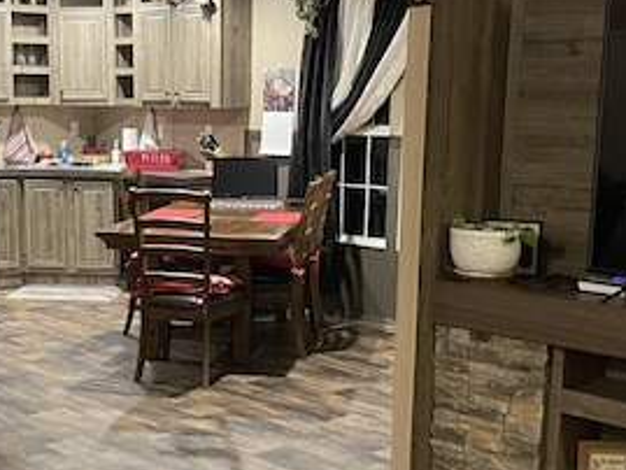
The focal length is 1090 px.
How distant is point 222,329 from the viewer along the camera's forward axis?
6.67 m

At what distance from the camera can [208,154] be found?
8.36 meters

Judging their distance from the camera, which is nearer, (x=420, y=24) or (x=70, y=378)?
(x=420, y=24)

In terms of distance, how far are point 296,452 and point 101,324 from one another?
288cm

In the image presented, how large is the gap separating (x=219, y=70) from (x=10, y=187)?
1.88 m

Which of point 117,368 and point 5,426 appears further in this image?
point 117,368

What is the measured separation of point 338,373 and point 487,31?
250 centimetres

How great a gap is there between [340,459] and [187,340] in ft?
7.46

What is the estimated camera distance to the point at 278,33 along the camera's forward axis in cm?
791

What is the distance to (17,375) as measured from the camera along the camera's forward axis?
18.8 ft

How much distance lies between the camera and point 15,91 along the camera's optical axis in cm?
877

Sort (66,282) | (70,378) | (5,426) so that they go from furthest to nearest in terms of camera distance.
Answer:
1. (66,282)
2. (70,378)
3. (5,426)

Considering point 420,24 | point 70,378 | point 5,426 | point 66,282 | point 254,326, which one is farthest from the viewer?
point 66,282

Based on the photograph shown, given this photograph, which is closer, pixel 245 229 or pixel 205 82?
pixel 245 229

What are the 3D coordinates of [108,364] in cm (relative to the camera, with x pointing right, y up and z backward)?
(-115, -72, -602)

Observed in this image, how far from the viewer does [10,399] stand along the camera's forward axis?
207 inches

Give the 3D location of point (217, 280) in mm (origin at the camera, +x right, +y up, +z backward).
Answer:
(-513, -244, -5813)

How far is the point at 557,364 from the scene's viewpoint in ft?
11.8

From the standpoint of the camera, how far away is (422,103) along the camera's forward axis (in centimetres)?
378

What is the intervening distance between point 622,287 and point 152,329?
2.87 metres

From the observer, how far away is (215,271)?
626 cm

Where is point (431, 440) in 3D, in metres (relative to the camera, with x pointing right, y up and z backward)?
(0.42, -0.74, -3.92)

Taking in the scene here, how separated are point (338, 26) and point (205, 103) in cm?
129
